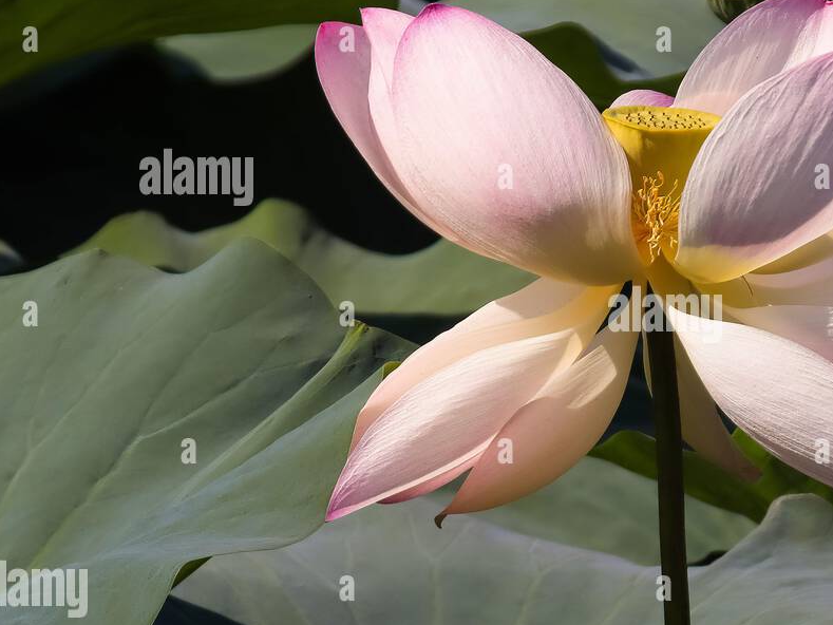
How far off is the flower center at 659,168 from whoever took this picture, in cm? 68.5 centimetres, roughly.
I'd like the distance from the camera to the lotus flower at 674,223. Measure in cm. It's 67.8 centimetres away.
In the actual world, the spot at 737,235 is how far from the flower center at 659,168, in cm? roughly 5.2 centimetres
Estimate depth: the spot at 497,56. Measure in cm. About 63.5 centimetres from the camera.
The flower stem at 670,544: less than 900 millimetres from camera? Yes
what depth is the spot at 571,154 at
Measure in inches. Maybe 25.0 inches.
